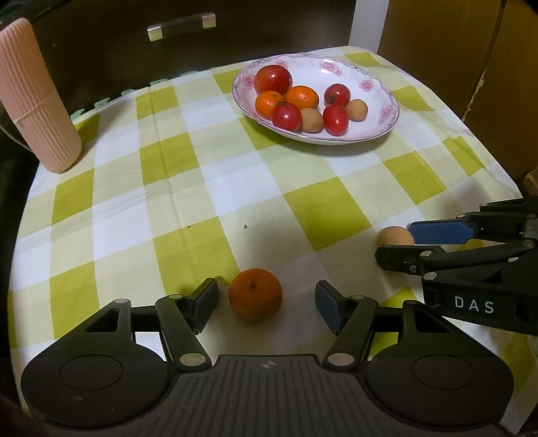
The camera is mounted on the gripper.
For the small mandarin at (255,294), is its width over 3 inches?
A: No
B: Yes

A

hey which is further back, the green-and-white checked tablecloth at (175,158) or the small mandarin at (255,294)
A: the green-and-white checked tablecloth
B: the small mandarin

A

